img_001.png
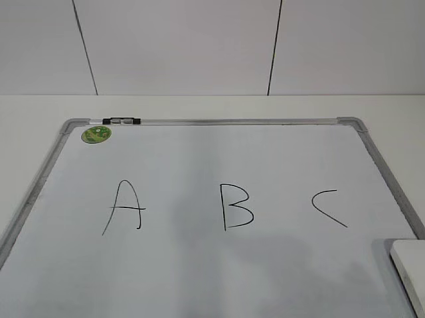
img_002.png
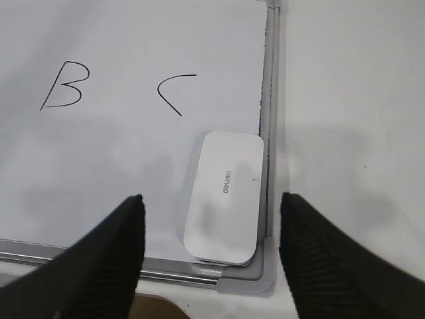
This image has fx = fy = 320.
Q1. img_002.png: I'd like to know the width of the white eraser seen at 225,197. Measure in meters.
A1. 0.060

